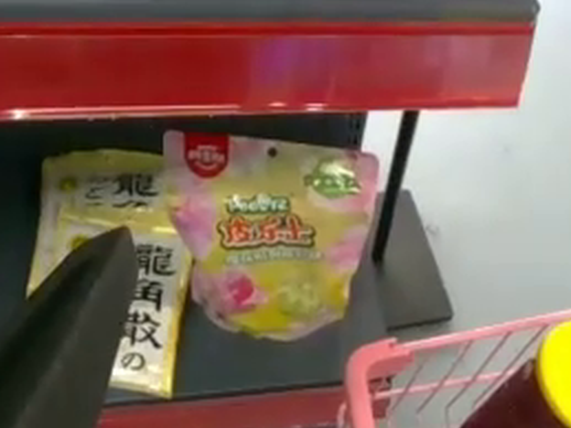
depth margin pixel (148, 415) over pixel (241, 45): 32.6 centimeters
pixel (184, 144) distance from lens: 58.4 centimeters
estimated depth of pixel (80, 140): 79.2 centimeters
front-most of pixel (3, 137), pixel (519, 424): pixel (519, 424)
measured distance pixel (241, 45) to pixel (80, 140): 50.9 centimeters
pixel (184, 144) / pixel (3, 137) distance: 29.1 centimeters
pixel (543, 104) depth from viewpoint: 168.6 centimeters
